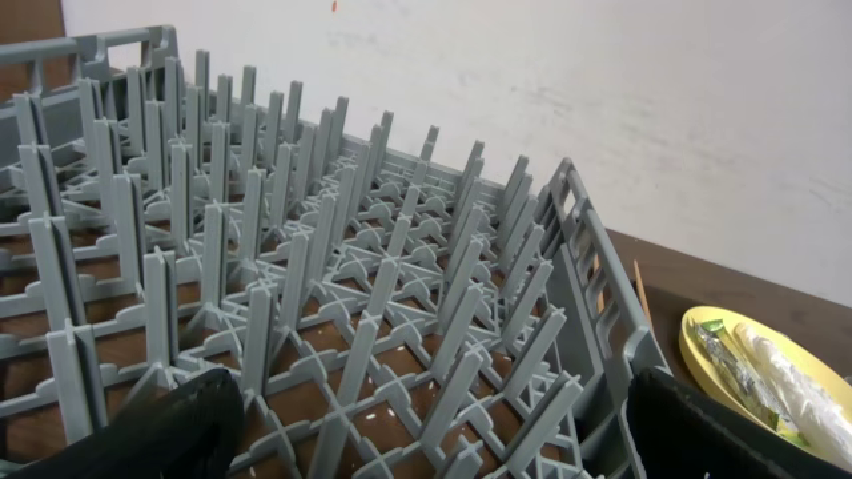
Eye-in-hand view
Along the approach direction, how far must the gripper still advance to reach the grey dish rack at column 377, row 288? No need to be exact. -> 15 centimetres
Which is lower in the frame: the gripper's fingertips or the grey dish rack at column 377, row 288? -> the gripper's fingertips
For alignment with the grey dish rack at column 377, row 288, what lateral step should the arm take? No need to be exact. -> left 3 centimetres
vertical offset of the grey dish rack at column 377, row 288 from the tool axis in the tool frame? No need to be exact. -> down 7 centimetres
